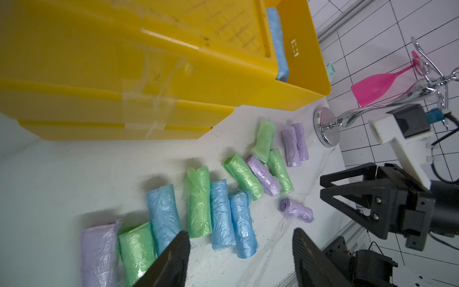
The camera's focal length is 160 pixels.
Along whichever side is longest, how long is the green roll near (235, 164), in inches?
It measures roughly 4.2in.

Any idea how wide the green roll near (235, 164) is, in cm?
Just about 3.6cm.

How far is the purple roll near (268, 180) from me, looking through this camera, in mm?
It's about 371mm away.

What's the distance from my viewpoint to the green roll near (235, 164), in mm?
I'd estimate 329mm.

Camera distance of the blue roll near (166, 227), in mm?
Approximately 236mm.

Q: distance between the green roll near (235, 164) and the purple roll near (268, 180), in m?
It comes to 0.095m.

